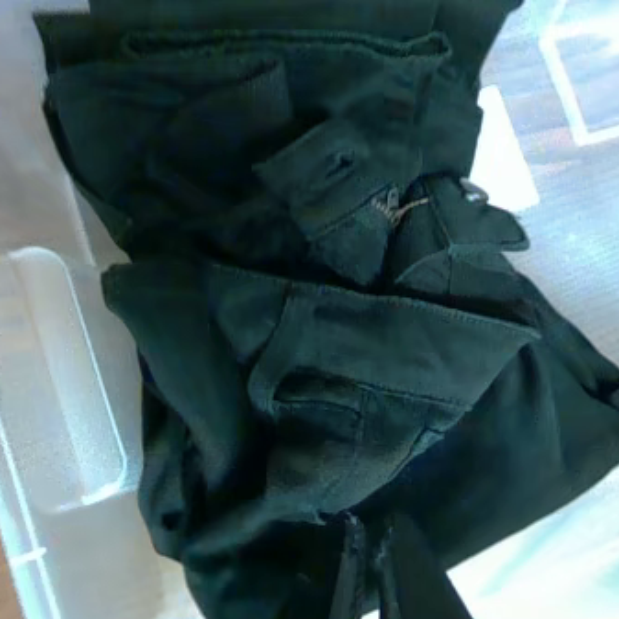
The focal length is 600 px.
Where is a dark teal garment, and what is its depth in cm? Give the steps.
Position in the image: (381, 388)
Edges: (138, 348), (527, 244)
Size in pixels = sqrt((527 - 138)^2 + (348 - 244)^2) = 403 px
Physical size: about 16.8 cm
Distance = focal length * physical size / size in pixels = 600 * 16.8 / 403 = 25.0 cm
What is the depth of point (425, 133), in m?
0.278
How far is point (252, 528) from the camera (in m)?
0.214
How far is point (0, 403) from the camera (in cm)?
16.6
